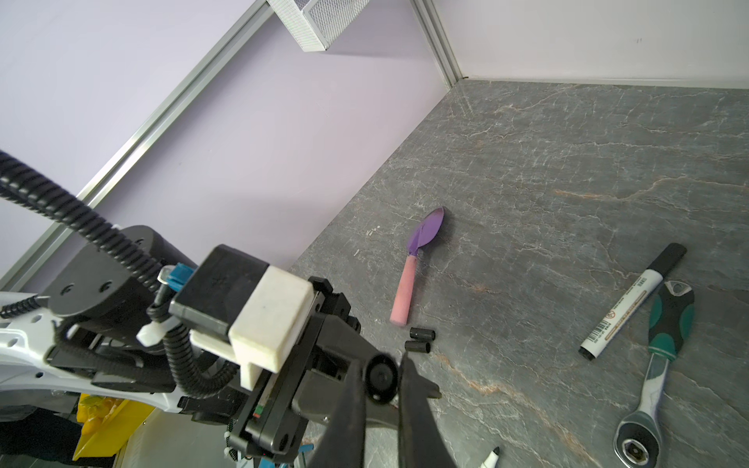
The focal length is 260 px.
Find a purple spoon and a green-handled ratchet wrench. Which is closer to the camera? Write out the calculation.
Purple spoon: at (425, 231), depth: about 44.1 cm
Green-handled ratchet wrench: at (638, 439), depth: about 20.3 cm
Compare the depths: 20.3 < 44.1
Closer to the camera: green-handled ratchet wrench
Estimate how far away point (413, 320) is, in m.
0.391
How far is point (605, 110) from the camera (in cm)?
38.5
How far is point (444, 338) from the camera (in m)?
0.349
